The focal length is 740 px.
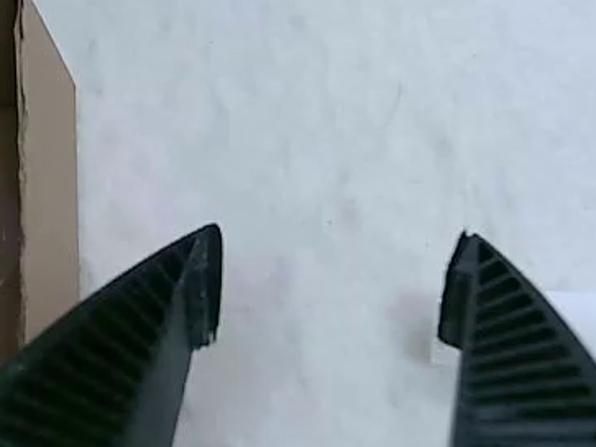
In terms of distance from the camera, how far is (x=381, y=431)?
0.610ft

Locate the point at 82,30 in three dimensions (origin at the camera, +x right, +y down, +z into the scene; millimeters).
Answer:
(-71, -64, 239)

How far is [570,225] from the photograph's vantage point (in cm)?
20.6

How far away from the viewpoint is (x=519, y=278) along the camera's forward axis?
12.6cm

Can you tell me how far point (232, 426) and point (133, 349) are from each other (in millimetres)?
90

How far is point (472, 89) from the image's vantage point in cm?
22.5

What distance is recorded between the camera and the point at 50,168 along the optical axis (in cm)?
18.2

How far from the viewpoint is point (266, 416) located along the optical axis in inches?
7.40

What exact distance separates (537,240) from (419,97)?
0.180ft

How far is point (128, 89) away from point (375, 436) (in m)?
0.13

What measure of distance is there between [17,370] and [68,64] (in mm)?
159

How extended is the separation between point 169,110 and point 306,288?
2.79 inches

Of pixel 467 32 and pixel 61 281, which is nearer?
pixel 61 281

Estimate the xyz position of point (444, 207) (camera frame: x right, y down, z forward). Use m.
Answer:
(0.041, -0.004, 0.209)

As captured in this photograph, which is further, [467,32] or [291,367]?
[467,32]

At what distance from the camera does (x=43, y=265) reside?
0.17 metres

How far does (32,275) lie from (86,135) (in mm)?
77

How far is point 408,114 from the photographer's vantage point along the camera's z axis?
222mm

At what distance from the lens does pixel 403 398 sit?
0.19 metres

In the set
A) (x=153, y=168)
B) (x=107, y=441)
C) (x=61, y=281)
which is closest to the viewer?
(x=107, y=441)

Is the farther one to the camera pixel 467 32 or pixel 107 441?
pixel 467 32

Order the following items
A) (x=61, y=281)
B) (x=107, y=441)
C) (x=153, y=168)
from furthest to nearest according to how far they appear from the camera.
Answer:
(x=153, y=168), (x=61, y=281), (x=107, y=441)

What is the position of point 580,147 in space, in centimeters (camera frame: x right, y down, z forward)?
(8.1, -2.2, 21.6)
